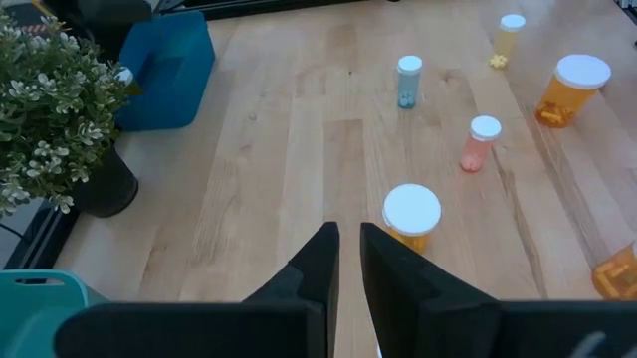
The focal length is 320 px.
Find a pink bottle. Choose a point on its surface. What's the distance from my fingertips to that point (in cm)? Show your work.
Where the fingertips would meet: pixel (351, 238), depth ≈ 11.0 cm
Pink bottle: pixel (485, 124), depth ≈ 30.0 cm
Ahead = object depth − fingertip depth = 30.0 − 11.0 = 19.0 cm
Right of the fingertips ≈ 14.3 cm
Down from the fingertips ≈ -7.3 cm
Total distance = √(ahead² + right² + down²) = √(19.0² + 14.3² + (-7.3)²) = 24.9 cm
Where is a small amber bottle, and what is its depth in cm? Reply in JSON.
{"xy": [615, 272], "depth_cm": 24.7}
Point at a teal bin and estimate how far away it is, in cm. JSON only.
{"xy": [45, 294], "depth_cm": 29.3}
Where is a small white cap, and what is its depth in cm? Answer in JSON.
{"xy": [582, 71], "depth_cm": 31.4}
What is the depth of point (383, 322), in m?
0.080
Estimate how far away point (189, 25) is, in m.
0.501
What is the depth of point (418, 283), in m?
0.065
